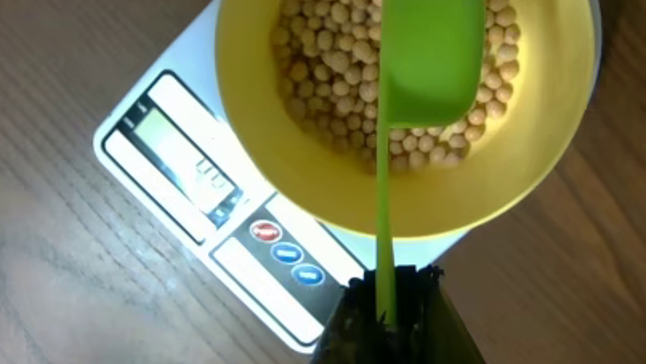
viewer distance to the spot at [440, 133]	20.1 centimetres
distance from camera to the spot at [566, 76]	16.2 centimetres
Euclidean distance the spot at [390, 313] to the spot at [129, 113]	19.8 centimetres
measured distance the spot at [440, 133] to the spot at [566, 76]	5.4 centimetres
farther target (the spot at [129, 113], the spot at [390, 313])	the spot at [129, 113]
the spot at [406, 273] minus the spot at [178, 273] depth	-19.5 centimetres
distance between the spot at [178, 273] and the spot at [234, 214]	5.7 centimetres
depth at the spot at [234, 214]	25.1 centimetres
